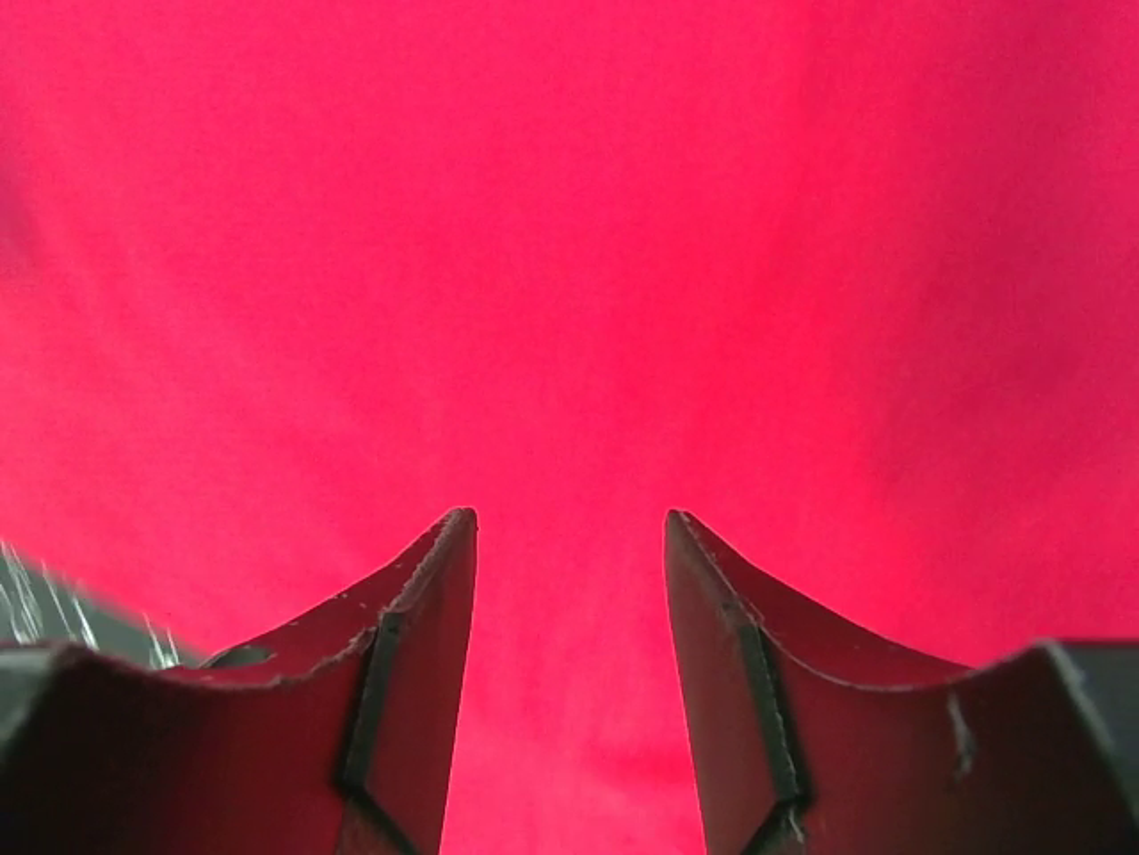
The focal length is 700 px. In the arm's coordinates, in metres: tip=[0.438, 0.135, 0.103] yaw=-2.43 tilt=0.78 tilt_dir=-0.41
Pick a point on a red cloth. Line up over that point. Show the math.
Red cloth: pixel (776, 268)
Where the gripper would land: (681, 447)
Error right in the picture ≈ 0.029 m
Error up in the picture ≈ 0.057 m
Picture right, in the arm's axes = (cos(yaw), sin(yaw)) = (cos(-2.43), sin(-2.43)) = (-0.757, -0.653)
Picture up, in the arm's axes = (-sin(yaw), cos(yaw)) = (0.653, -0.757)
Move = error right × picture right + error up × picture up = 0.029 × (-0.757, -0.653) + 0.057 × (0.653, -0.757) = (0.015, -0.062) m
New position = tip + move = (0.438, 0.135) + (0.015, -0.062) = (0.453, 0.073) m
Distance to move = √(0.015² + (-0.062)²) = 0.064 m
Already lined up (within 0.02 m)? 0.064 ≥ 0.02, so no
